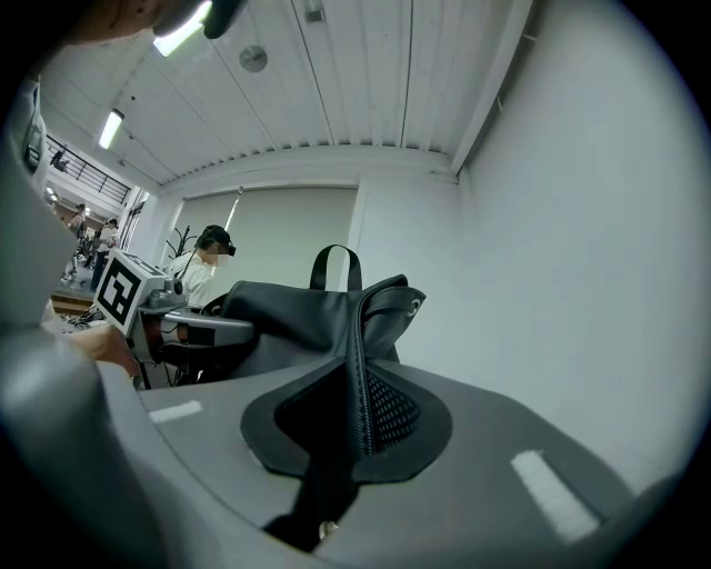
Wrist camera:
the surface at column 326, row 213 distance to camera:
6.0 feet
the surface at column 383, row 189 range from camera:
5.4 feet
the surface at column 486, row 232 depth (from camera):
3.7 feet
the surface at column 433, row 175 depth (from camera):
5.2 feet
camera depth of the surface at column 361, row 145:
5.4 feet
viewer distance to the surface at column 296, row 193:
6.4 feet
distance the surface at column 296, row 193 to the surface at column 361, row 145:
3.3 feet
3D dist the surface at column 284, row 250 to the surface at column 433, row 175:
6.2 feet
